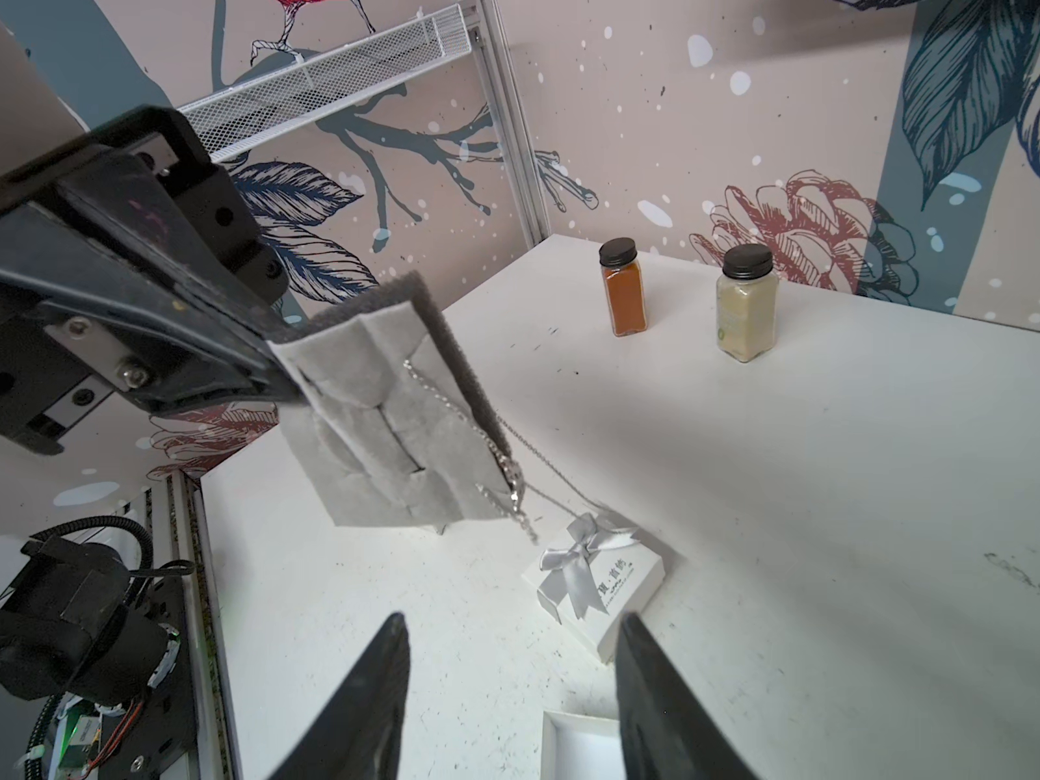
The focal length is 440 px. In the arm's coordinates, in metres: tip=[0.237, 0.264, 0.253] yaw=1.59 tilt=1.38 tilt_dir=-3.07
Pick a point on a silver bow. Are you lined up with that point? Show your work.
Silver bow: at (585, 584)
Where the gripper would land if it went straight down: below the picture
Offset right in the picture: about -0.001 m
Offset up in the picture: about 0.121 m
Picture right, in the arm's axes = (cos(yaw), sin(yaw)) = (cos(1.59), sin(1.59)) = (-0.019, 1.000)
Picture up, in the arm's axes = (-sin(yaw), cos(yaw)) = (-1.000, -0.019)
Move = offset right * picture right + offset up * picture up = -0.001 * (-0.019, 1.000) + 0.121 * (-1.000, -0.019) = (-0.121, -0.003) m
Target = tip + move = (0.237, 0.264) + (-0.121, -0.003) = (0.116, 0.261) m
Length of the move = sqrt((-0.121)^2 + (-0.003)^2) = 0.121 m
Lined up (within 0.02 m)? 0.121 >= 0.02, so no
